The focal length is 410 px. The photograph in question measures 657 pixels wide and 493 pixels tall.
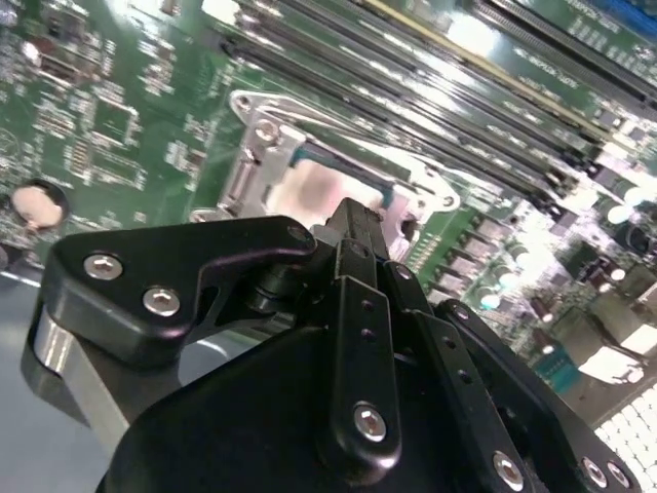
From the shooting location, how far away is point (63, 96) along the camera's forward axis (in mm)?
158

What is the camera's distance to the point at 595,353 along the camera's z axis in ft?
0.606

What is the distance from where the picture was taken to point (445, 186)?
0.174 metres

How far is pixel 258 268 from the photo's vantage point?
103 millimetres

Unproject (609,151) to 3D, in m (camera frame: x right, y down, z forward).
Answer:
(0.104, -0.034, 0.148)

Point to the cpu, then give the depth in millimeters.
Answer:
[313, 190], 169 millimeters

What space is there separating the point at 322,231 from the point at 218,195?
0.225ft

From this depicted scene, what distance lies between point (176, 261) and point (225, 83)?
3.95 inches

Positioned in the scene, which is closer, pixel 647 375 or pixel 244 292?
pixel 244 292

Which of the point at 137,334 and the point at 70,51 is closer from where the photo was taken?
the point at 137,334

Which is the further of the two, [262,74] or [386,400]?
[262,74]

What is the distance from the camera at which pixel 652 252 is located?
16.9 centimetres

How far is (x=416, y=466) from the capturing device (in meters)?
0.067

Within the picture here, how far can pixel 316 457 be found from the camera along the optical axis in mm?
61

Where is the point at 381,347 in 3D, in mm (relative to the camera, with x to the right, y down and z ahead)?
(11, 21, 81)

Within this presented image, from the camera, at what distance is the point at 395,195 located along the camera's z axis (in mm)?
171

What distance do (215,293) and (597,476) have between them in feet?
0.283

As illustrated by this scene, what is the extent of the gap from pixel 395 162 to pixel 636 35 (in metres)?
0.096
